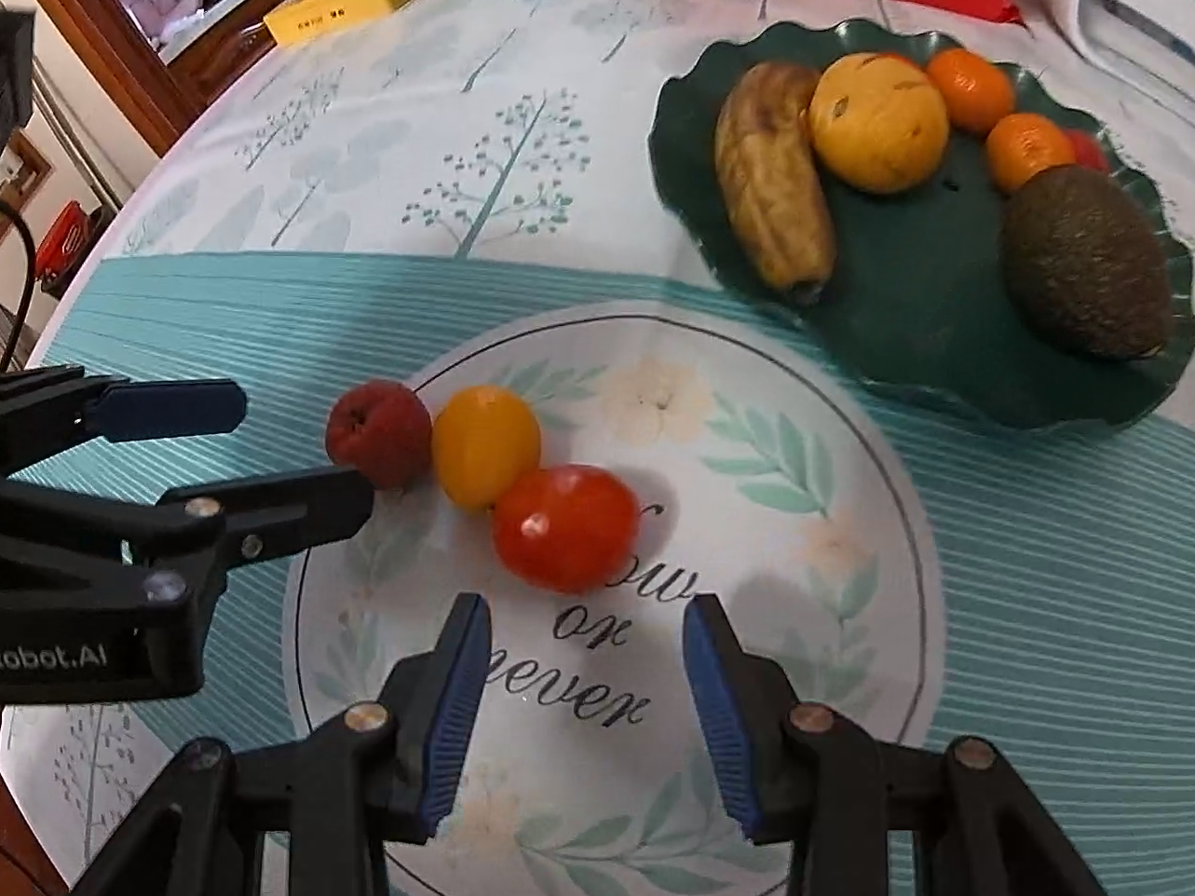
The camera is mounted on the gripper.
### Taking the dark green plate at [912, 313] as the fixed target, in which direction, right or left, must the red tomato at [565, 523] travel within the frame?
right

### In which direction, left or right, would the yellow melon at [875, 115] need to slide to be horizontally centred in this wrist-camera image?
left

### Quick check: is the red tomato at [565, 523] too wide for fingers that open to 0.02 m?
yes

